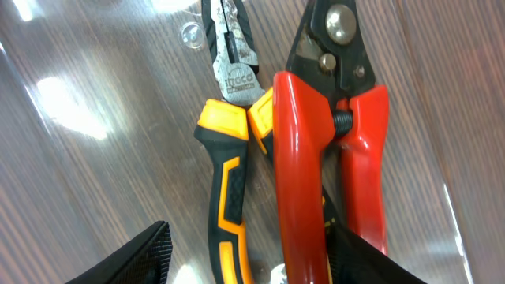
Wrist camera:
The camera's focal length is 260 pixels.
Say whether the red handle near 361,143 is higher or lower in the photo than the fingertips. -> higher
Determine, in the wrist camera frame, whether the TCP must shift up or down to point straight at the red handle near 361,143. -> up
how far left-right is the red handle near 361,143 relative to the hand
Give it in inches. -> right 1.6 inches
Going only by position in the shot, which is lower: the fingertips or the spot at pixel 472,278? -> the spot at pixel 472,278
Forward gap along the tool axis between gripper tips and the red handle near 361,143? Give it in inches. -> roughly 0.6 inches
